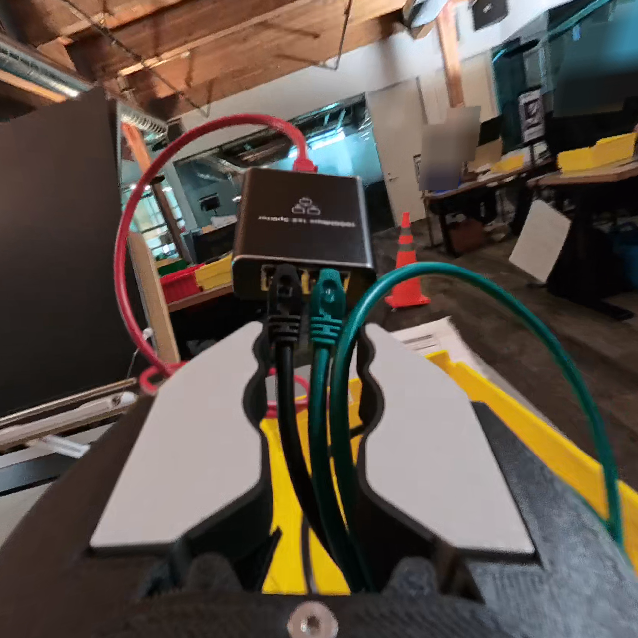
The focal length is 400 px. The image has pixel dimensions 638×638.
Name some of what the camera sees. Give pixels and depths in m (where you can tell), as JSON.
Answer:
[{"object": "bin", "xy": [587, 493]}, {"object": "black switch", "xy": [303, 229], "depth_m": 0.152}, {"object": "red cord", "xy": [121, 245]}, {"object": "black cord", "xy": [285, 368]}, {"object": "green cord", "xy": [319, 388]}]

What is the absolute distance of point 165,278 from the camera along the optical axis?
2056 millimetres

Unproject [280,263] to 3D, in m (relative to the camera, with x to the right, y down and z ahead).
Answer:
(-0.014, -0.019, 0.144)

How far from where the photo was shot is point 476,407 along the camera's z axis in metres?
0.09

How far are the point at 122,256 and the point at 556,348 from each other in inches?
9.69

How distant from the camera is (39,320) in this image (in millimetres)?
510

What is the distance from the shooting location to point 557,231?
229.0 cm

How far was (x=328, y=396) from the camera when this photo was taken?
0.13 metres

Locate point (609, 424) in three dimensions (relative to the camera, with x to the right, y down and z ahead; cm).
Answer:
(100.5, 37.9, 137.7)

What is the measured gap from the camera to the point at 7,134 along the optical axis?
1.992 feet

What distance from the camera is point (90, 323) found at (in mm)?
502

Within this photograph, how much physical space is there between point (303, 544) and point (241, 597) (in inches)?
11.59

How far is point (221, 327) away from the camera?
2.51 meters

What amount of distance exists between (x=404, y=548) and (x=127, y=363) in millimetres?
494
